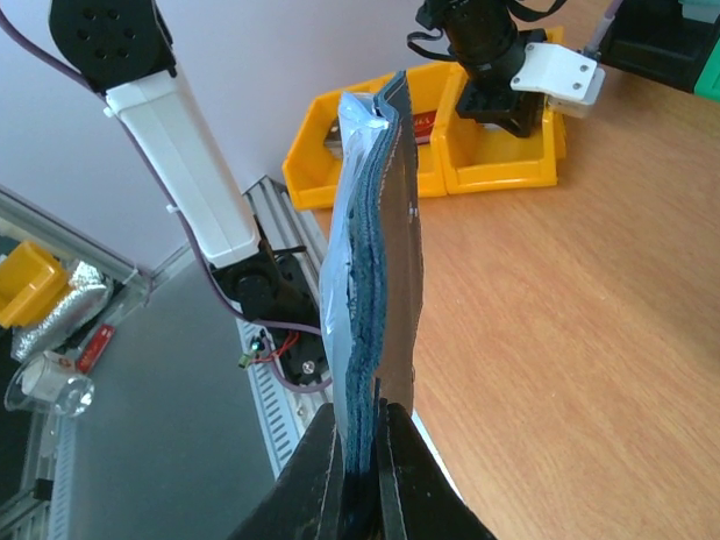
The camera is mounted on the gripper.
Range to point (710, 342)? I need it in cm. I'd say 34.7 cm.
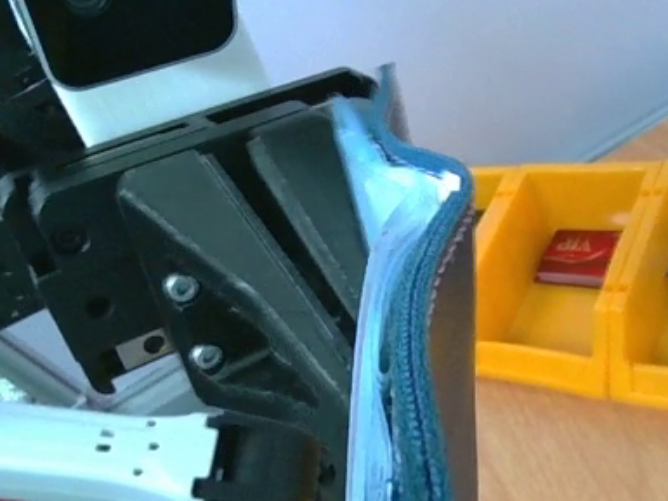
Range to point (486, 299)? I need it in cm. I'd say 53.2 cm.
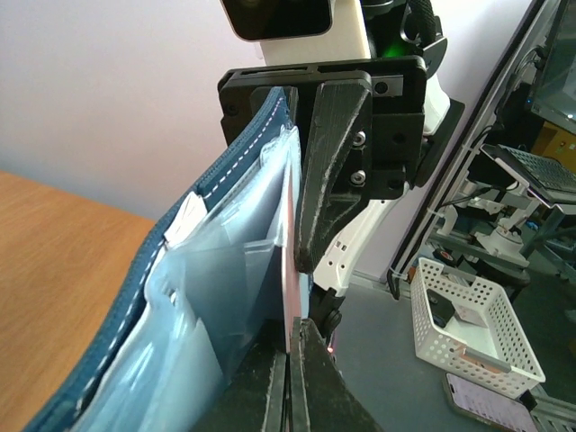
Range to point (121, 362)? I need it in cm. I'd say 5.5 cm.
